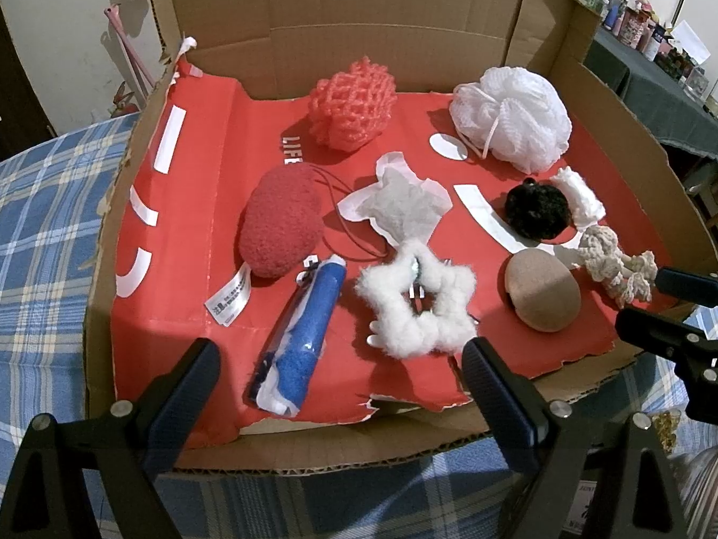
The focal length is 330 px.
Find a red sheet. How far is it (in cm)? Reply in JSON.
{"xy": [231, 137], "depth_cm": 20.5}
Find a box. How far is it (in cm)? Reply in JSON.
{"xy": [278, 17], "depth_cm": 19.6}
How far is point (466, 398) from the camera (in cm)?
12.8
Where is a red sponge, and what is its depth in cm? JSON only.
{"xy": [281, 231], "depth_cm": 15.2}
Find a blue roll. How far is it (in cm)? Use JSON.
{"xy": [287, 366], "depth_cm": 12.4}
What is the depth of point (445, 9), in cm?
20.1
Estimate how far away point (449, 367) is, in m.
0.145
